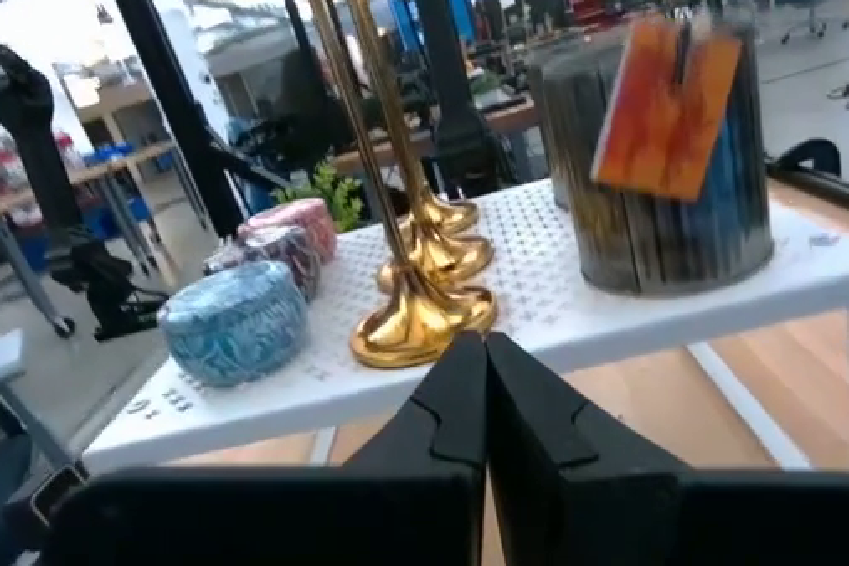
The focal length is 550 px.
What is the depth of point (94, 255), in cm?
83.0
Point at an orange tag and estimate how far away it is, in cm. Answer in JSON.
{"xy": [665, 113], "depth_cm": 16.8}
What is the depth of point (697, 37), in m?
0.163
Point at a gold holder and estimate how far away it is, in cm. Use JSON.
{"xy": [401, 339], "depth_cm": 22.1}
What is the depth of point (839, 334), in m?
0.388
